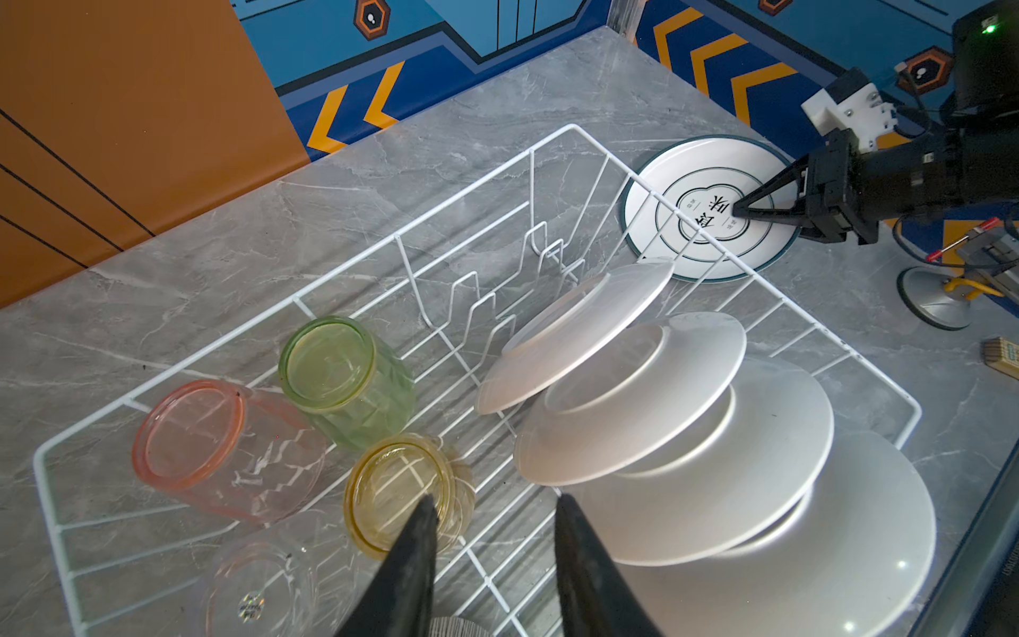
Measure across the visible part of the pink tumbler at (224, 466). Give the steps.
True span ~ 7.9 cm
Opposite edges: (212, 512), (247, 388)
Span in pixels = sqrt((247 - 212)**2 + (512 - 388)**2) = 129 px
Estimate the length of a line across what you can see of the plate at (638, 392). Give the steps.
True span ~ 16.3 cm
Opposite edges: (525, 477), (735, 318)
Span in pixels = sqrt((735 - 525)**2 + (477 - 318)**2) = 263 px
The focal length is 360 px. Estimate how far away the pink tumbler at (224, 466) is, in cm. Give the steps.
Depth = focal length * true span / span in pixels = 360 * 7.9 / 129 = 22.0 cm
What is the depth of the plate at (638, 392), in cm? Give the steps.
Depth = focal length * true span / span in pixels = 360 * 16.3 / 263 = 22.3 cm
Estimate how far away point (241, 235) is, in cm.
41.4
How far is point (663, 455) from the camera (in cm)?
21.1
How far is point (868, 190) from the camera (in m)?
0.308
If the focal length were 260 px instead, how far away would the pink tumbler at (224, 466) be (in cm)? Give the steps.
Depth = focal length * true span / span in pixels = 260 * 7.9 / 129 = 15.9 cm
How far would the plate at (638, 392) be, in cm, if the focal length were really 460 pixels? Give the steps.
Depth = focal length * true span / span in pixels = 460 * 16.3 / 263 = 28.5 cm
